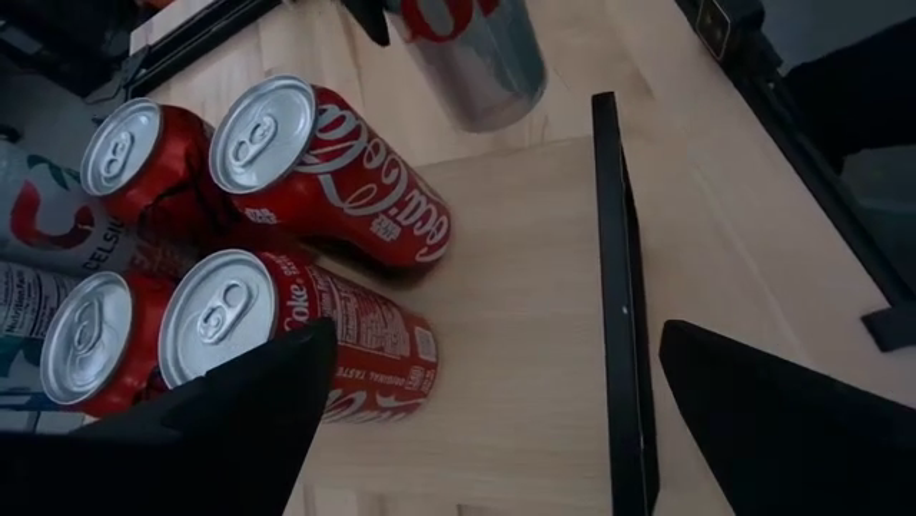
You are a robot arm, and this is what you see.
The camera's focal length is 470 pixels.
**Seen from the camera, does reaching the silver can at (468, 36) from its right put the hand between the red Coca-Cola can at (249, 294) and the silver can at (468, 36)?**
no

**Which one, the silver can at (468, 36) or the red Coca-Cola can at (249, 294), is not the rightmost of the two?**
the red Coca-Cola can

